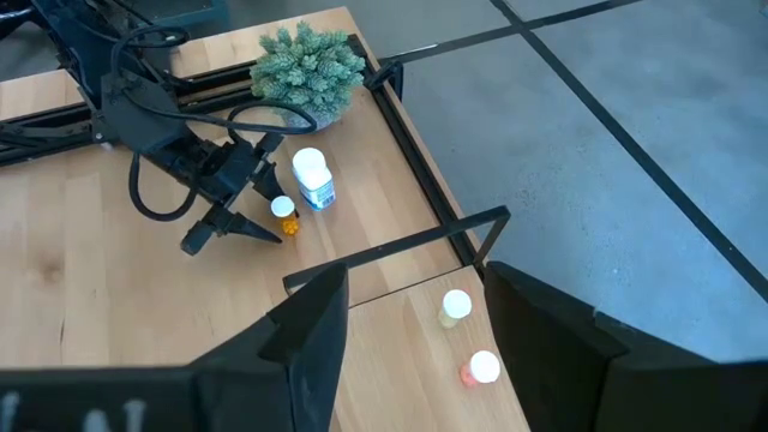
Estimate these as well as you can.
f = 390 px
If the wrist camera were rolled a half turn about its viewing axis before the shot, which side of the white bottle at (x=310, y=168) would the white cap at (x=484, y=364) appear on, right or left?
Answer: left
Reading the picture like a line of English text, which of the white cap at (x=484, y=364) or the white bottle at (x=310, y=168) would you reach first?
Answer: the white bottle
